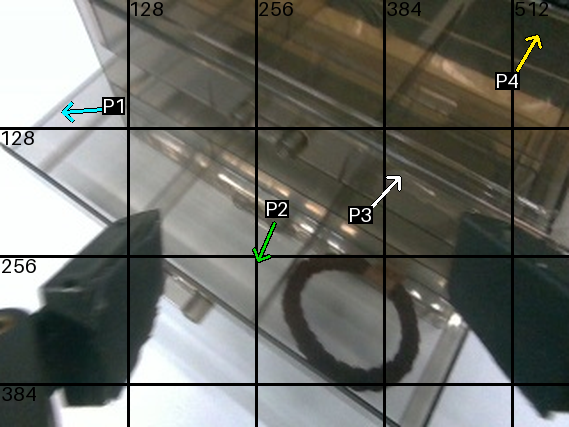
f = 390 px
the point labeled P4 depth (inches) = 8.1
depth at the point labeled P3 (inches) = 5.8
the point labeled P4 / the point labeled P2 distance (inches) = 7.5
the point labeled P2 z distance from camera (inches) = 8.9
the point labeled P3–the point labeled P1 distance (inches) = 6.7
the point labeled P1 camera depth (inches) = 7.7
